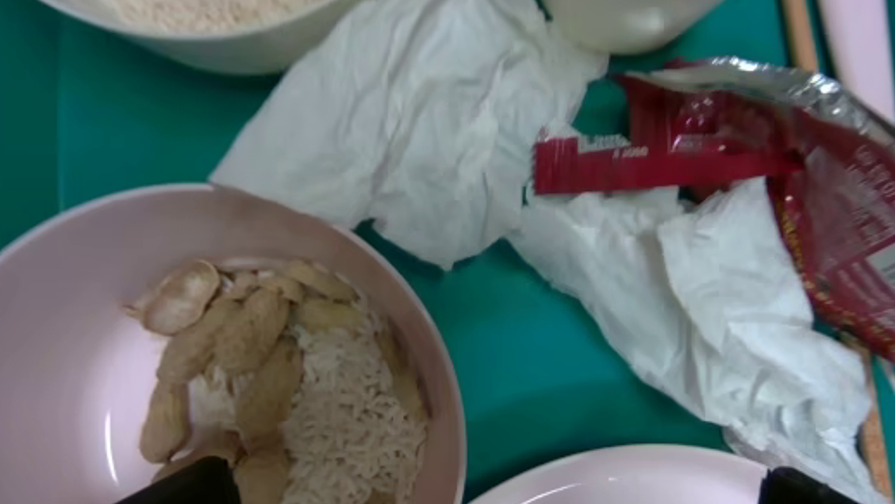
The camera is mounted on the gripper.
1. On a centred gripper, which side is a bumper pad against the teal tray at [97, 119] least needed, left or right?
A: right
B: left
A
2. Which half of the frame is the better place to drop a tool that must not touch the part of the teal tray at [97, 119], left or right?
A: right
B: left
A
